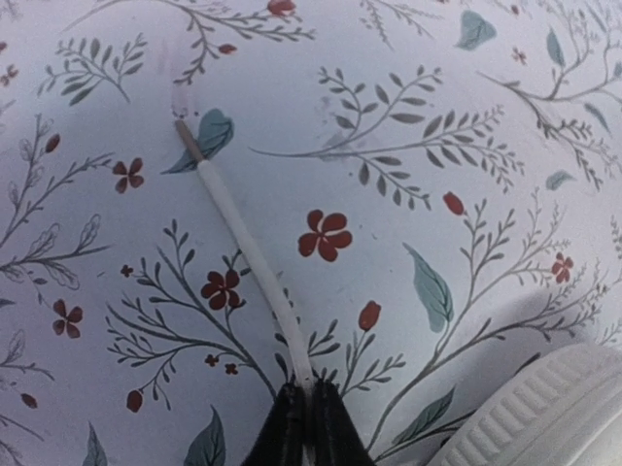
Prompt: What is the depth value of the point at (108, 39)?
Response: 0.104 meters

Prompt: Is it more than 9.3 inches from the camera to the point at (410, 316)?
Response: no

